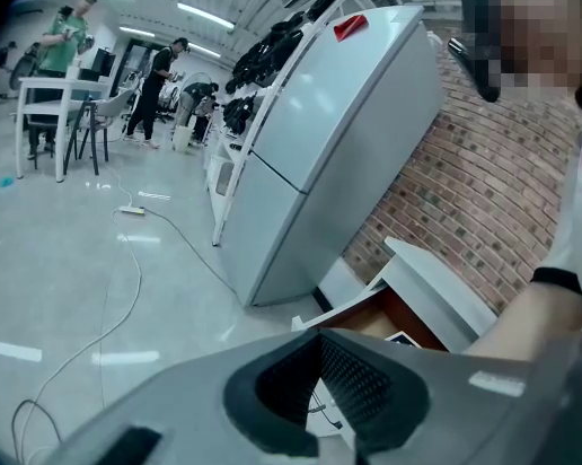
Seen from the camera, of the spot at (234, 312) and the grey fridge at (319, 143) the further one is the spot at (234, 312).
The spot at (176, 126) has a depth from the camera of 239.4 centimeters.
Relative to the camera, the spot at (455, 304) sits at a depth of 20.2 centimeters.
